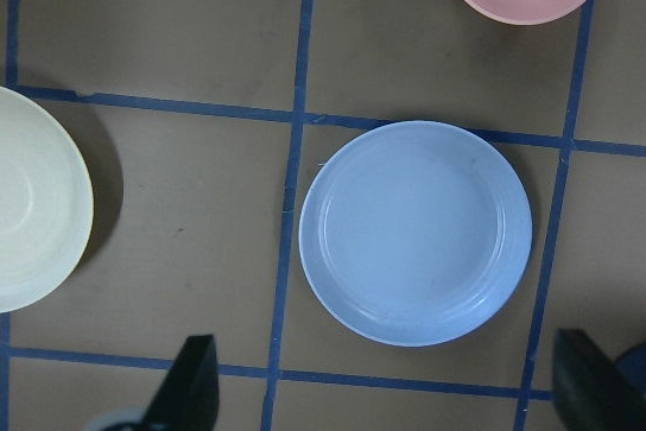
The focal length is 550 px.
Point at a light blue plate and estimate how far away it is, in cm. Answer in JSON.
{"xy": [416, 222], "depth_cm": 49.4}
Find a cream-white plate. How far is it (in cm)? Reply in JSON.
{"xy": [25, 192], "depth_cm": 47.7}
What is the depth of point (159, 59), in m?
0.47
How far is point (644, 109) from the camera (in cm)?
48.6
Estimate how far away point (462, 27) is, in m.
0.47
